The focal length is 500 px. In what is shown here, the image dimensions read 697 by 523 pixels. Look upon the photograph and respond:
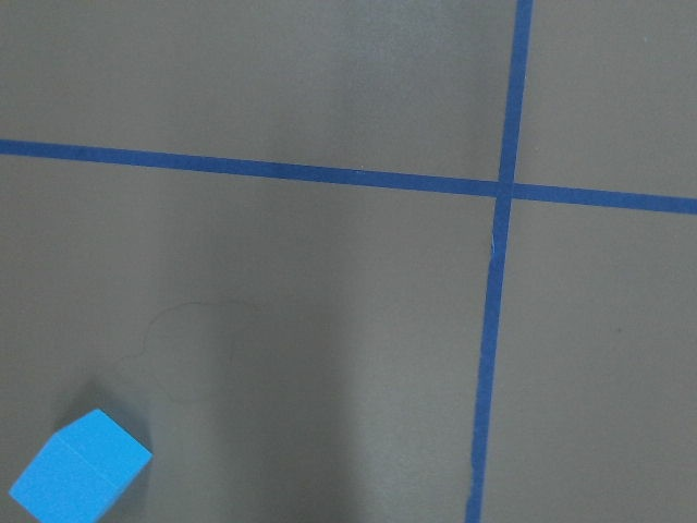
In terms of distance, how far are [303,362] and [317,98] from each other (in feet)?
0.58

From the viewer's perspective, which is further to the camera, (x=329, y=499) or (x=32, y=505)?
(x=329, y=499)

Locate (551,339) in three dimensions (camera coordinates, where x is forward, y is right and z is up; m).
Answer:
(0.333, 0.134, -0.053)

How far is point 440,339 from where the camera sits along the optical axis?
337mm

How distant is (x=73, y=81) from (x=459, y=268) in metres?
0.29

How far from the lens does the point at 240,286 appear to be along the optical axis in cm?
34.2

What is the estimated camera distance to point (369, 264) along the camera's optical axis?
0.34 meters

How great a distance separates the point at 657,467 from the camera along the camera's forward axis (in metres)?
0.33

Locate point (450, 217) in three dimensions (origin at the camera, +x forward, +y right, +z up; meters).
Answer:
(0.334, 0.067, 0.028)

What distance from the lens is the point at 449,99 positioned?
0.33m

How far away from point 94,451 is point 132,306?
0.09m

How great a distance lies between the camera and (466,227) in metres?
0.33

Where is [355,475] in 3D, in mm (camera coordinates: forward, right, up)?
(342, 5, -147)

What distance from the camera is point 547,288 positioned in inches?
13.07

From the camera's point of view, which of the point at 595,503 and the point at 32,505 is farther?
the point at 595,503

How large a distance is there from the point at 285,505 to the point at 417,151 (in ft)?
0.84

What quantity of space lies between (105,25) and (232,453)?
0.30m

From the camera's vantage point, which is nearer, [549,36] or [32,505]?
[32,505]

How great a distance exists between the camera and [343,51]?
1.094 feet

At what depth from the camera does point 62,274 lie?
0.35m

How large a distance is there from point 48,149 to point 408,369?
0.947ft
